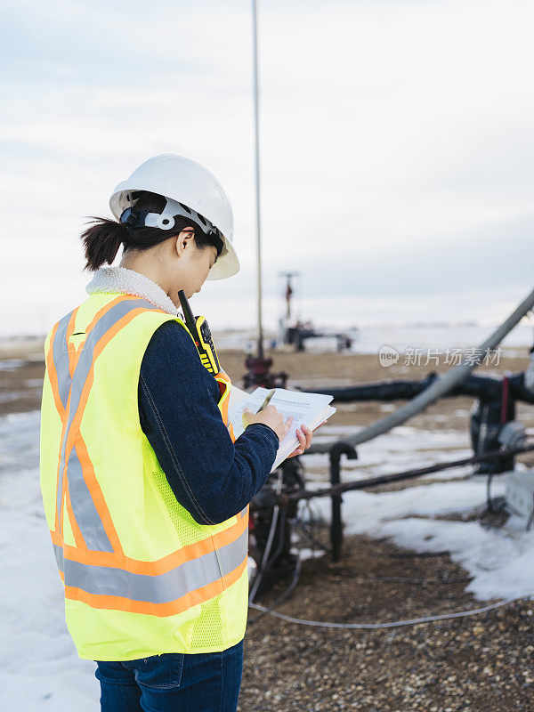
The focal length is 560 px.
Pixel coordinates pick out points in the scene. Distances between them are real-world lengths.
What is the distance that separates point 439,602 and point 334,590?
2.68 feet

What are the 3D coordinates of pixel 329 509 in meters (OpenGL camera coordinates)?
(0.69, -1.68, -6.14)

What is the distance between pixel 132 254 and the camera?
1.41 m

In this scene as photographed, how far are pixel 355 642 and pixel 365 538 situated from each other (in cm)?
181

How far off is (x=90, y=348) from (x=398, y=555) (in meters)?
3.96

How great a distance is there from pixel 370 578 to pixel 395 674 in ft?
4.28

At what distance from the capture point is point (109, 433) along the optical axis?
122 centimetres

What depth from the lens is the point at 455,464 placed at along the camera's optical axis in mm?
4297

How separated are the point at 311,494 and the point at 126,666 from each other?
2.72 meters

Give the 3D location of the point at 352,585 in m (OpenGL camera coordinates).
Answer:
(0.63, -1.69, -4.14)

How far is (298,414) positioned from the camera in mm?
1605

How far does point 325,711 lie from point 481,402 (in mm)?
4480

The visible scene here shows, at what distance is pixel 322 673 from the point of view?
10.2 ft

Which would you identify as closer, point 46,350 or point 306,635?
point 46,350

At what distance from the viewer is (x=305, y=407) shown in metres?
1.63

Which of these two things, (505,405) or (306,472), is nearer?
(505,405)

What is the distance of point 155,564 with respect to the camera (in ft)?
4.11

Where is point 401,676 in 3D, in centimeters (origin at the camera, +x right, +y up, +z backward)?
(69, -163, -287)

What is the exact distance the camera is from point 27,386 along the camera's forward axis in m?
20.5

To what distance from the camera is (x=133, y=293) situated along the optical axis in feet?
4.43

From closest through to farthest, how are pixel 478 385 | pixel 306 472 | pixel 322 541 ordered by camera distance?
pixel 322 541 → pixel 478 385 → pixel 306 472

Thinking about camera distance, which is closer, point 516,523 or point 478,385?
point 516,523

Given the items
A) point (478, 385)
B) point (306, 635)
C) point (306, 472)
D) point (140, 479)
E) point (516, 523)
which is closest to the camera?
point (140, 479)
